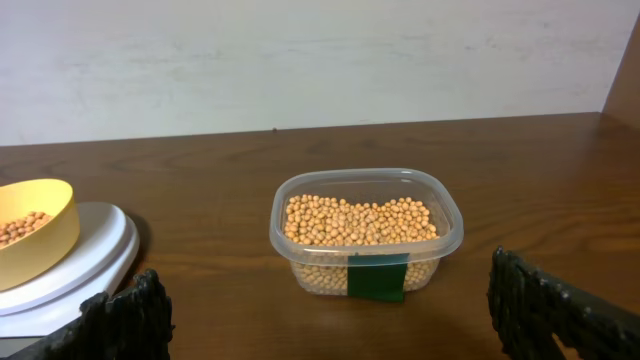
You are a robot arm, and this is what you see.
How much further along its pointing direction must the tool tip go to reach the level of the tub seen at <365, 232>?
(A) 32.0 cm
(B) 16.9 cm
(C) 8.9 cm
B

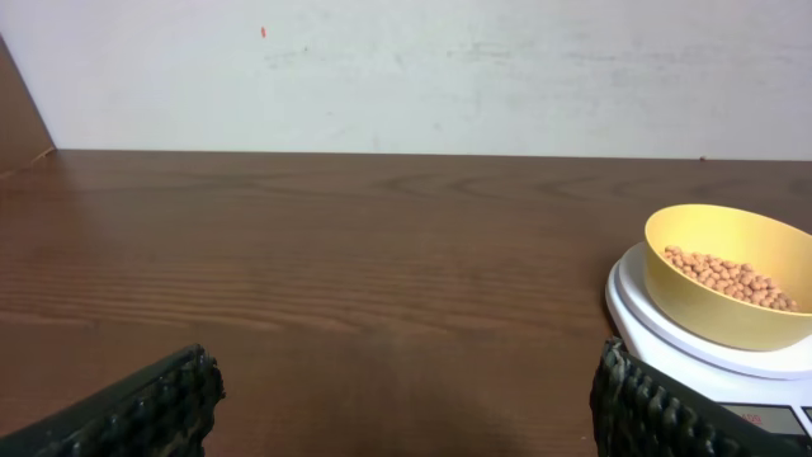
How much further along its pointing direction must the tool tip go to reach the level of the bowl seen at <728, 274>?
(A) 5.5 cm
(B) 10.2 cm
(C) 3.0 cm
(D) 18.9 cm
D

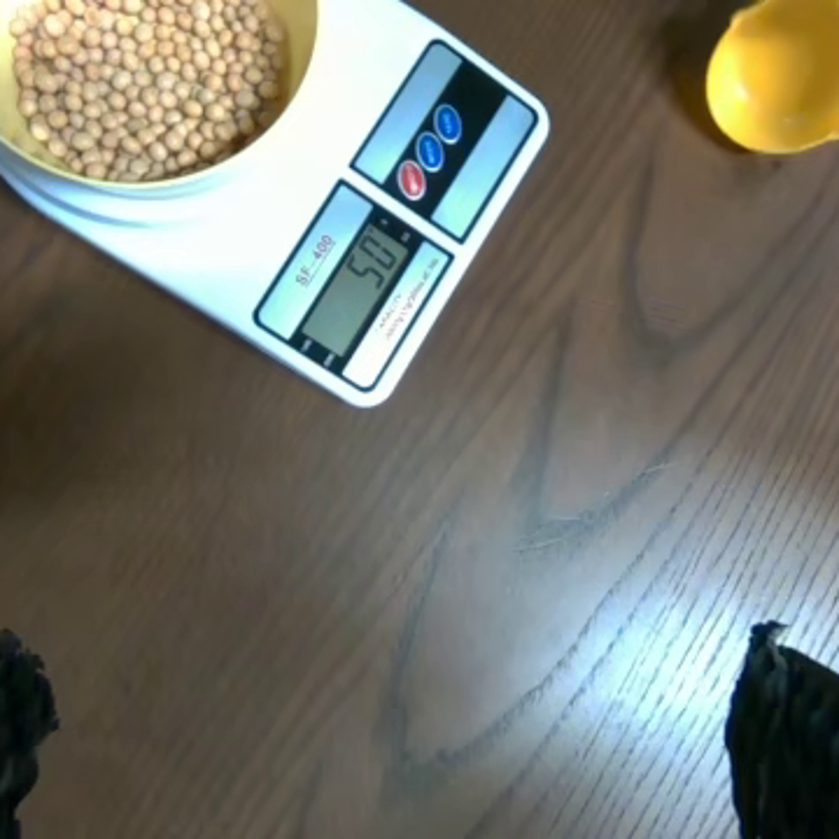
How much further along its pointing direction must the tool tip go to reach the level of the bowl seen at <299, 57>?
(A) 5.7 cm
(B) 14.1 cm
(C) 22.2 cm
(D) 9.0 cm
C

